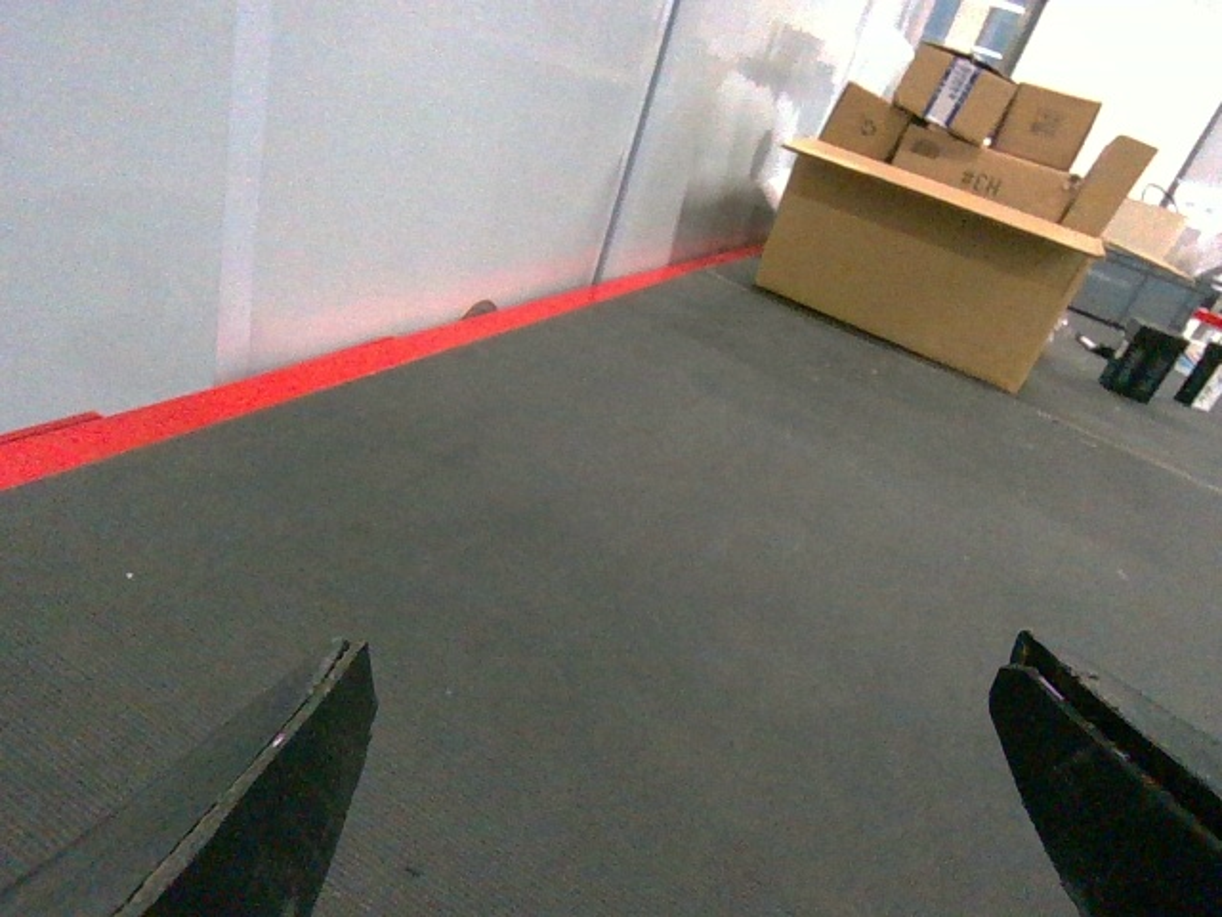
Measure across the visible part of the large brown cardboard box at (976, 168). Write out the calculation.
Physical size: about 27.2 cm
Opposite edges: (900, 143), (1070, 200)
Size in the image = sqrt((1070 - 900)^2 + (200 - 143)^2) = 179 px
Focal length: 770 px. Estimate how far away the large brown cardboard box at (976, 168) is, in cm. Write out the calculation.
Depth = focal length * physical size / size in the image = 770 * 27.2 / 179 = 117.0 cm
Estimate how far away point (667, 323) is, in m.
1.007
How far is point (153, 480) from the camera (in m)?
0.437
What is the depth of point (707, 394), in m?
0.819
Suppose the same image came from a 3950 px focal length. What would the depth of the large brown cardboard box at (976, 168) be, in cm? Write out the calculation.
Depth = focal length * physical size / size in the image = 3950 * 27.2 / 179 = 600.2 cm
